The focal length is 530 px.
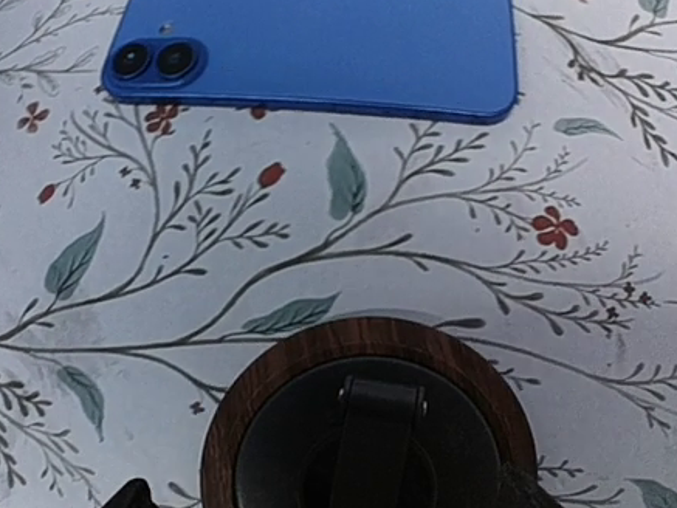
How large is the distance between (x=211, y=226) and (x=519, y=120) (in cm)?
10.6

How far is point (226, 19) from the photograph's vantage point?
0.569 feet

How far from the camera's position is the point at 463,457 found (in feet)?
0.395

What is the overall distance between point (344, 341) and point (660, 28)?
0.572ft

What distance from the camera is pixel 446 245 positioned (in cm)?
15.5

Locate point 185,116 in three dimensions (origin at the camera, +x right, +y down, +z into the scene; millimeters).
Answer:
(-53, -47, 172)

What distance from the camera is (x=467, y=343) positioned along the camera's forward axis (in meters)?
0.147

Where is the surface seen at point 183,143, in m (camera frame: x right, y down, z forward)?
(-0.052, -0.037, 0.169)

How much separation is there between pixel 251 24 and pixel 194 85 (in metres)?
0.031

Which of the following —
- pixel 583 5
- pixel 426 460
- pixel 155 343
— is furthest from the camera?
pixel 583 5

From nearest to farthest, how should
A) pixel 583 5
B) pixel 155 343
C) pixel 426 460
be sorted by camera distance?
pixel 426 460 → pixel 155 343 → pixel 583 5

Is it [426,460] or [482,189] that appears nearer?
[426,460]

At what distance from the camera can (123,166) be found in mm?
169

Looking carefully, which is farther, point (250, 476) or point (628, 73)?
point (628, 73)

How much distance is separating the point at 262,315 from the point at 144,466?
59 millimetres

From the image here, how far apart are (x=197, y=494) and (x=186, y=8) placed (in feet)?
0.546

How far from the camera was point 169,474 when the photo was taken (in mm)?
142

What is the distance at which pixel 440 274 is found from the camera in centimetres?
15.3

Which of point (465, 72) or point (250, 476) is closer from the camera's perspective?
point (250, 476)

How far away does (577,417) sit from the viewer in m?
0.139

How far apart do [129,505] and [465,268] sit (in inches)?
4.37

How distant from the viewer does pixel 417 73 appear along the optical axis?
0.164m

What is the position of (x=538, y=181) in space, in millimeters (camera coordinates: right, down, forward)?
(63, -22, 159)
